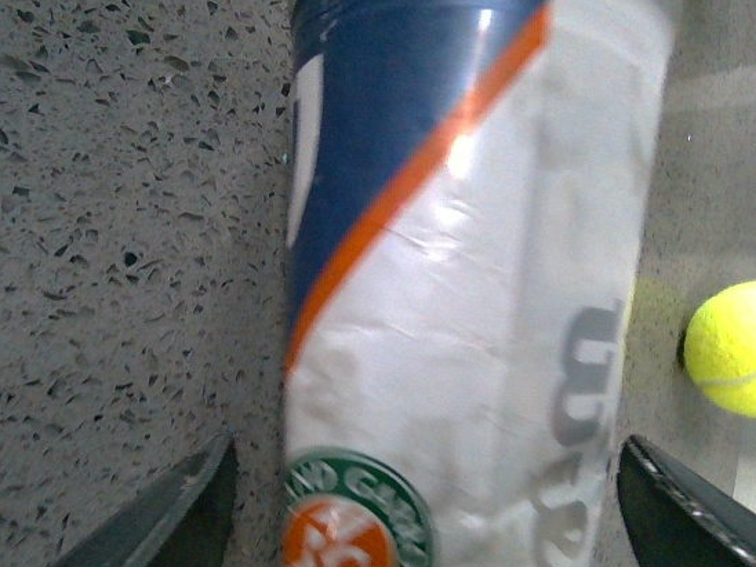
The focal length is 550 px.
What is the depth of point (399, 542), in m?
0.076
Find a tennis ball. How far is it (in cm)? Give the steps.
Position in the image: (749, 345)
Edge pixels: (749, 283), (749, 415)
Span in pixels = 415 − 283 = 132 px
Real span ≈ 6.5 cm
Depth = focal length × real span / span in pixels = 550 × 6.5 / 132 = 27.1 cm
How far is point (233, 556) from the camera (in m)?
0.128
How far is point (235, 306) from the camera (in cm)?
12.2
